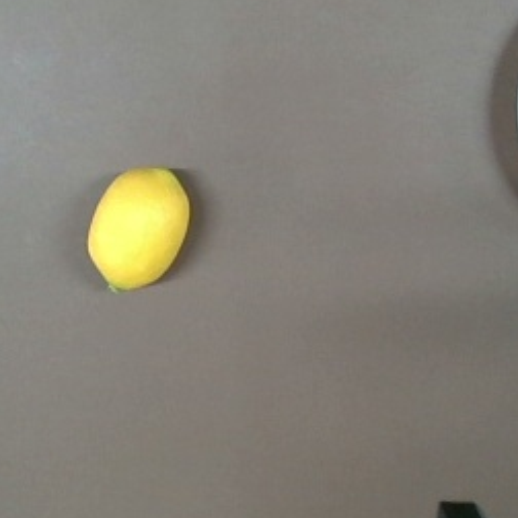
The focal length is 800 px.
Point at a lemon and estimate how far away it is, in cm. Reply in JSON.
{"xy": [144, 210], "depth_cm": 52.5}
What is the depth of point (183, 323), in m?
0.59
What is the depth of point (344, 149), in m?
0.58
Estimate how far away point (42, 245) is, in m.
0.58
